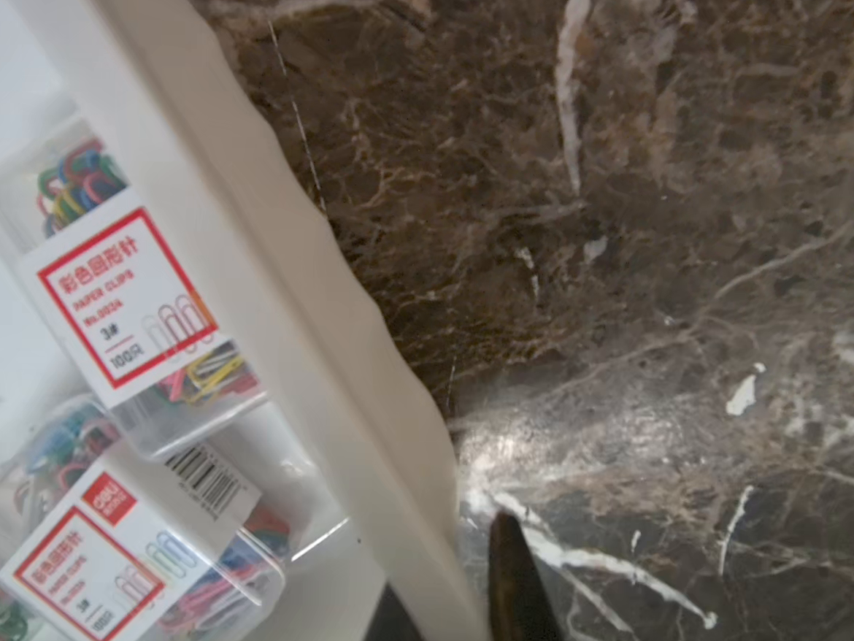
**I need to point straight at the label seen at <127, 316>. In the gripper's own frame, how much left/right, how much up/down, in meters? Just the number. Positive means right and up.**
[-0.073, 0.033]

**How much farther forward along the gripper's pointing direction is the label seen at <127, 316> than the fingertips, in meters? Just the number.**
0.027

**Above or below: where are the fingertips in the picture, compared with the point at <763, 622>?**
above

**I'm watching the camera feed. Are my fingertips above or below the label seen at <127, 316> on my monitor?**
below

